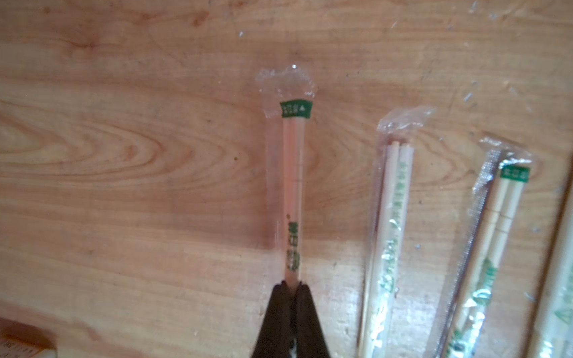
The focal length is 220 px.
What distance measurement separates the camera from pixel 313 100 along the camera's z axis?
0.109 metres

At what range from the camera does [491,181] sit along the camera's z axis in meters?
0.103

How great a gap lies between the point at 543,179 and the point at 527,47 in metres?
0.055

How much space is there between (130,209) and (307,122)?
112 mm

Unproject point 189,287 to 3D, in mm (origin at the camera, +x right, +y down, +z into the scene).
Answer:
(-56, 59, 133)

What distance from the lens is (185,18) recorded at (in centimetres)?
11.3

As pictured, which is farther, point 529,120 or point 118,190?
point 118,190

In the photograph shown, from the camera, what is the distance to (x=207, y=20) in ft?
0.364

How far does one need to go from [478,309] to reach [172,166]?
16.6 centimetres

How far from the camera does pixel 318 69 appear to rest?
0.107m

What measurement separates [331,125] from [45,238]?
0.611 ft

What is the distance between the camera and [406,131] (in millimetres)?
105

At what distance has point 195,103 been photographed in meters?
0.118

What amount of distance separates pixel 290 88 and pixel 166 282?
0.409 feet

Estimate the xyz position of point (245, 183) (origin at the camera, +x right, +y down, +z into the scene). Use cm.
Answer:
(-2.2, 0.2, 12.0)

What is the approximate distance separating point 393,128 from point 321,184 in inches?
1.66

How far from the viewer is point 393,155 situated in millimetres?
107

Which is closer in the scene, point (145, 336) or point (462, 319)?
point (462, 319)

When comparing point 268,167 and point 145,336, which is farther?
point 145,336

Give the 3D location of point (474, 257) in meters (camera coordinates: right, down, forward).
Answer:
(0.090, 0.035, 0.108)

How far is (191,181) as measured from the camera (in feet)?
0.406
